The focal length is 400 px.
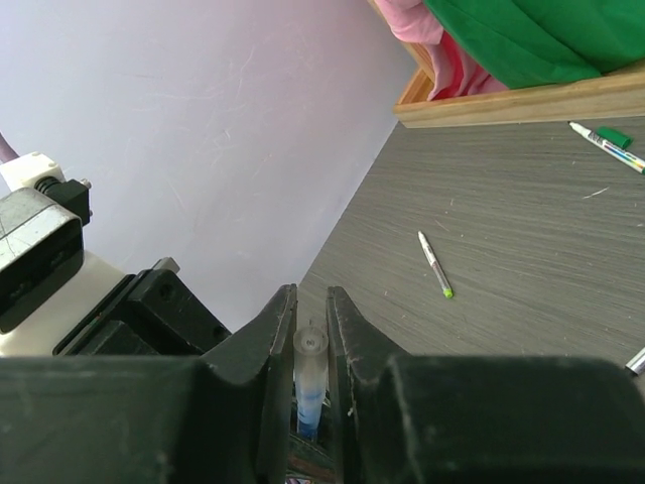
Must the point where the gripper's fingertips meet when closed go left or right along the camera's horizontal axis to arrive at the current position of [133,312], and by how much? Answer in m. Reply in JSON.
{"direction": "left", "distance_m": 0.079}

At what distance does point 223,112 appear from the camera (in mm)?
695

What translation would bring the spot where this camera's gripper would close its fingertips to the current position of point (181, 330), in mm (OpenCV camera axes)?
(-59, 20, 30)

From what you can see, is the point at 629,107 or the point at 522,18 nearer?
the point at 522,18

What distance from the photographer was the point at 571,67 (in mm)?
452

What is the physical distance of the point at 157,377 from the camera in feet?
0.109

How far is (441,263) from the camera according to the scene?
1.785 ft

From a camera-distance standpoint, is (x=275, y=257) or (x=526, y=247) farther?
(x=275, y=257)

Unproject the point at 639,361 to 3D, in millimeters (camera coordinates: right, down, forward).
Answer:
(269, 96, 327)

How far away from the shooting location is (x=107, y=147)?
2.058 ft

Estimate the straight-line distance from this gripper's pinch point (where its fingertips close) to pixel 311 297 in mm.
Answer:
585

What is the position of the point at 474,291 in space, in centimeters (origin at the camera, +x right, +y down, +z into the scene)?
(19.3, 5.6, 48.4)

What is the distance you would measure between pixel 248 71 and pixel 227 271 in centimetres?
36.9

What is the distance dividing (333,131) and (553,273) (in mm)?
506

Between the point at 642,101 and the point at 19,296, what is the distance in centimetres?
56.3

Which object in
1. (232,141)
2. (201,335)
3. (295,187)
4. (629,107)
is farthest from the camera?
(295,187)

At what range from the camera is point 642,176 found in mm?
404

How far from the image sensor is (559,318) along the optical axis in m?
0.397

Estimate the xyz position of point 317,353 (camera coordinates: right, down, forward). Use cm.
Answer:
(0.0, 3.5, 12.9)

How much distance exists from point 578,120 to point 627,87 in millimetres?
75

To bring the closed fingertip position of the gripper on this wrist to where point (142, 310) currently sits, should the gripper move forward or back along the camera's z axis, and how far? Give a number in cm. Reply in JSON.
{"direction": "forward", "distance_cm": 2.3}

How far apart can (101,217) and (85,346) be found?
1.842ft

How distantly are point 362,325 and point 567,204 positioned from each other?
44.9 cm

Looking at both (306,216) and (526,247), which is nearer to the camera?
(526,247)

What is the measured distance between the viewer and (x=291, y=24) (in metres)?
0.710

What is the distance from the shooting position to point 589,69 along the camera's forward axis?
0.458 m

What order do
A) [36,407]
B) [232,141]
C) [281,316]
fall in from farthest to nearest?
[232,141]
[281,316]
[36,407]
